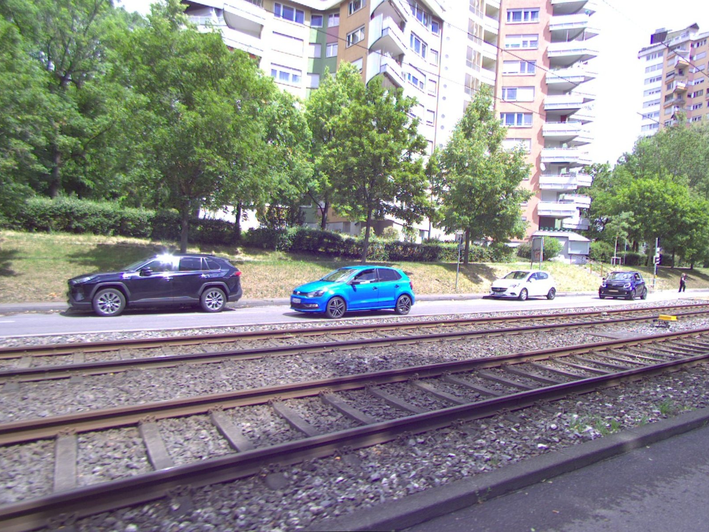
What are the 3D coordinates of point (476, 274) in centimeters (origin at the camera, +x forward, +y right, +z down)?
(2657, 740, 49)

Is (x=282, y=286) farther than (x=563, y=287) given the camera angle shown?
No

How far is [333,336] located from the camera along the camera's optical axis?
8928 millimetres

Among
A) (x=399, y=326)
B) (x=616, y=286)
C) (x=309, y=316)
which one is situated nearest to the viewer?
(x=399, y=326)

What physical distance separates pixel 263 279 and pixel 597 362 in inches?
541

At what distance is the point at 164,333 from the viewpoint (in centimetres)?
767

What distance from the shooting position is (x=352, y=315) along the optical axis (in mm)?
11023

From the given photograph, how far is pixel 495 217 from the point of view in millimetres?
25063

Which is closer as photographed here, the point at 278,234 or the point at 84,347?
the point at 84,347

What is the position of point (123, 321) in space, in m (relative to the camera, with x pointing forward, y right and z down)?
(9.62, -5.10, 1.17)

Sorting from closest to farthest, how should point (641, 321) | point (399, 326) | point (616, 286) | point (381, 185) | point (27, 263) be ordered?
point (399, 326), point (641, 321), point (27, 263), point (381, 185), point (616, 286)

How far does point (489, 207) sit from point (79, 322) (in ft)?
75.1

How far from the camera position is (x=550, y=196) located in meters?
49.4

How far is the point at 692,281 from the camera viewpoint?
4391 centimetres

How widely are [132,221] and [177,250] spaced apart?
9.70ft

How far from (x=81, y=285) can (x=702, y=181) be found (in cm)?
6096

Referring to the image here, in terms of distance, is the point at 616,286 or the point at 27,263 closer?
the point at 27,263

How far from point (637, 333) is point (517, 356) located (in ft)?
13.8

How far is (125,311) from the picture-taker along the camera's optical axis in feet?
37.8

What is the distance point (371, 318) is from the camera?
11.0 metres

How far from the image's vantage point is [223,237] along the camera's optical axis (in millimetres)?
24904

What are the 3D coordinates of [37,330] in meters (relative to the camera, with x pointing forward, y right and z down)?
(7.39, -5.39, 1.06)

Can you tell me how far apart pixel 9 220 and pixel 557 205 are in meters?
46.6
